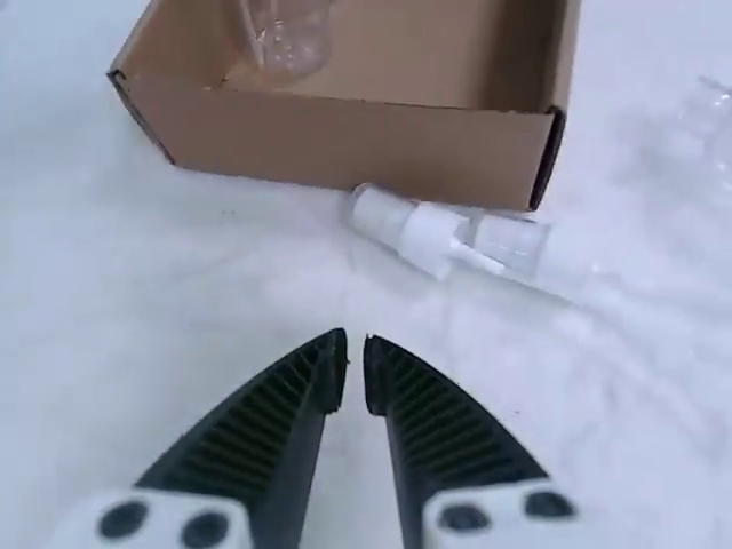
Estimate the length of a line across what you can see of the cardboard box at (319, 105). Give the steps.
Physical size ≈ 15.6 cm
Endpoints: (126, 105), (566, 105)
Size in pixels = 566 - 126 = 440 px
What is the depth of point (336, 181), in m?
0.208
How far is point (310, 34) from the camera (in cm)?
25.4
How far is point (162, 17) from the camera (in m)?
0.203
